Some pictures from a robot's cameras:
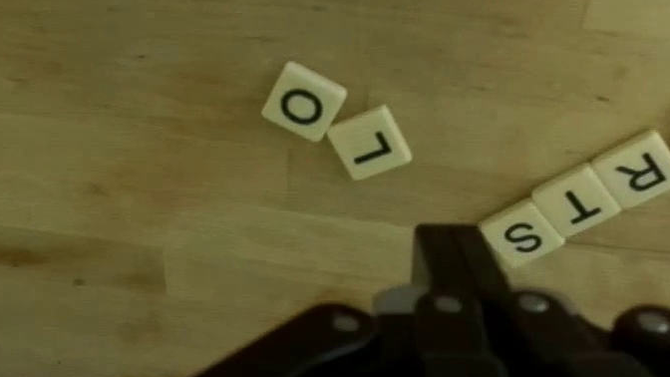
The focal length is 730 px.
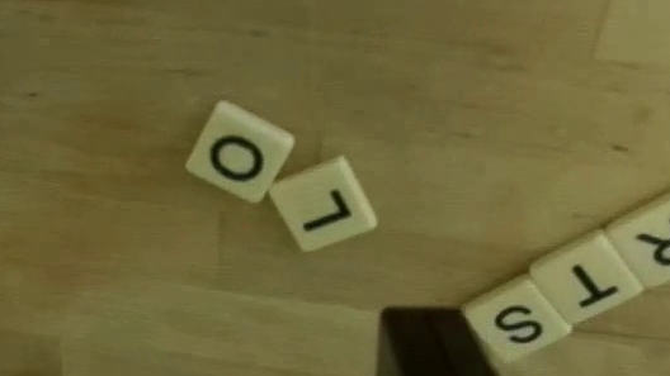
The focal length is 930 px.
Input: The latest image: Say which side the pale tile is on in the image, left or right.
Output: Right.
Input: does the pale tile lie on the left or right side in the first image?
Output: Right.
